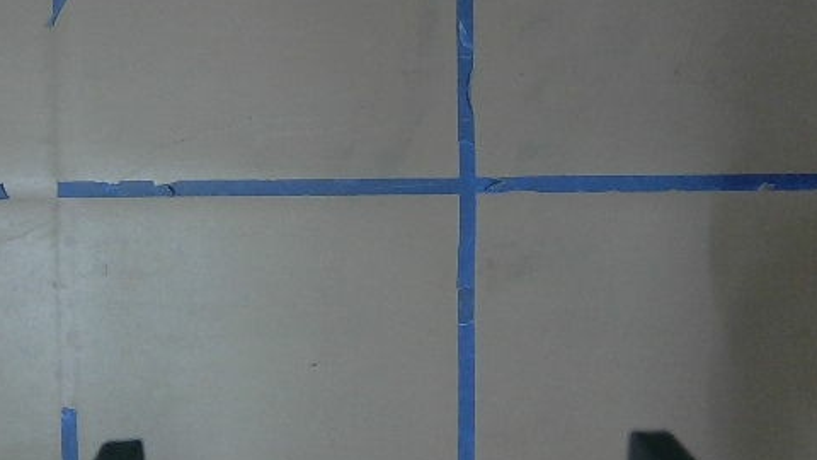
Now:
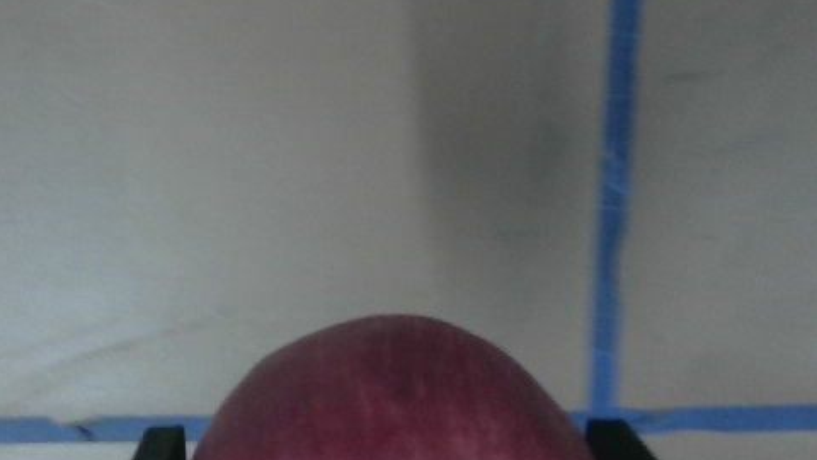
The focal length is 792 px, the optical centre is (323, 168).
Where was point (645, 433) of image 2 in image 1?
[493, 192]
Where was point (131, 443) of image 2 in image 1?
[200, 196]
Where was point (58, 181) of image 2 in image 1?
[161, 42]
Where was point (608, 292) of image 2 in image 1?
[466, 106]
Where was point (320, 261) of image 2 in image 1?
[304, 88]
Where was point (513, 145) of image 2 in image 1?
[409, 22]
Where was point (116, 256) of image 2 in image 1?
[191, 85]
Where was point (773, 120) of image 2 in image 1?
[552, 7]
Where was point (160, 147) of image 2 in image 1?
[217, 23]
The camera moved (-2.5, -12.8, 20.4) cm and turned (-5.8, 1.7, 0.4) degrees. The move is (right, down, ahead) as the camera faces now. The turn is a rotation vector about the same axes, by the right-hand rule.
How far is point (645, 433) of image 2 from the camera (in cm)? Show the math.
Match in image 1: (493, 192)
Lens distortion: small
Corrected for the turn = (493, 192) rotated by (5.8, -1.7, -0.4) degrees = (469, 111)
Parallax in y = 111 - 433 = -322 px
Pixels from centre = 111 - 168 = -57 px
Depth = (focal length * move down - pixels from centre * move ahead) / parallax = (792 * (-12.8) - (-57) * 20.4) / (-322) = (-10137.6 - (-1162.8)) / (-322) = -8974.8 / (-322) = 27.9 cm
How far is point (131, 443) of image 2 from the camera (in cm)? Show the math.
Match in image 1: (200, 196)
Lens distortion: small
Corrected for the turn = (200, 196) rotated by (5.8, -1.7, -0.4) degrees = (176, 117)
Parallax in y = 117 - 443 = -326 px
Pixels from centre = 117 - 168 = -51 px
Depth = (focal length * move down - pixels from centre * move ahead) / parallax = (792 * (-12.8) - (-51) * 20.4) / (-326) = (-10137.6 - (-1040.4)) / (-326) = -9097.2 / (-326) = 27.9 cm
